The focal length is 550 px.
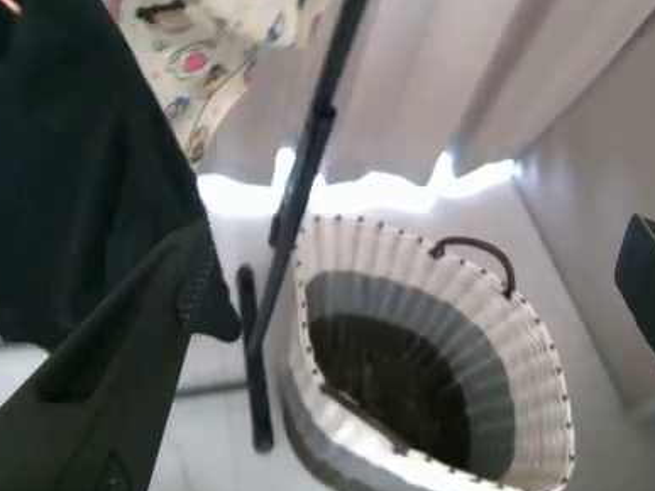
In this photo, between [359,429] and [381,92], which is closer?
[359,429]

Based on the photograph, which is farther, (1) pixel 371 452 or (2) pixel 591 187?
(2) pixel 591 187

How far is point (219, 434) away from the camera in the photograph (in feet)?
3.508

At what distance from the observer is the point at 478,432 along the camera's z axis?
3.215 ft

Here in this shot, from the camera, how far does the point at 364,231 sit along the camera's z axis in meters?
0.908

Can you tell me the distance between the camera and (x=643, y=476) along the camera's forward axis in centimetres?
125.9

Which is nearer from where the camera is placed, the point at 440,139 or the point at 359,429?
the point at 359,429

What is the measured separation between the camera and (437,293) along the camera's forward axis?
3.119ft

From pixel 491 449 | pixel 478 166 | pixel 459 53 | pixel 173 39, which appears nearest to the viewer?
pixel 173 39

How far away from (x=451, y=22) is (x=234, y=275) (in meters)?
0.722

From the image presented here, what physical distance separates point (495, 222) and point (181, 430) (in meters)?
0.969

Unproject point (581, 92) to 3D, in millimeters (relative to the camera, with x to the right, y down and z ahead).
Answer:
(671, -406, 1386)

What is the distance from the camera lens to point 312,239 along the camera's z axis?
2.968 feet

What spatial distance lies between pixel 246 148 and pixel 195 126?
2.012ft

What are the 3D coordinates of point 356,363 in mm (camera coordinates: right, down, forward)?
(59, 237, 1098)

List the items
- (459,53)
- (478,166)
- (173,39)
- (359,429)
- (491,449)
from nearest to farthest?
1. (173,39)
2. (359,429)
3. (491,449)
4. (459,53)
5. (478,166)

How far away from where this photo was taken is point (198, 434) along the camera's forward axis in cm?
106.4

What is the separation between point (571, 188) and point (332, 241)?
0.850 m

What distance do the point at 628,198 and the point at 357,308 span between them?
74.9cm

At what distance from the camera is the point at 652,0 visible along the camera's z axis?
1.170 metres

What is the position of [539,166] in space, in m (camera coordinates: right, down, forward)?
(0.619, -0.230, 1.548)

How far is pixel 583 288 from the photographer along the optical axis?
1437mm

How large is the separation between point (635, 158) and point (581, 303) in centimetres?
42.0
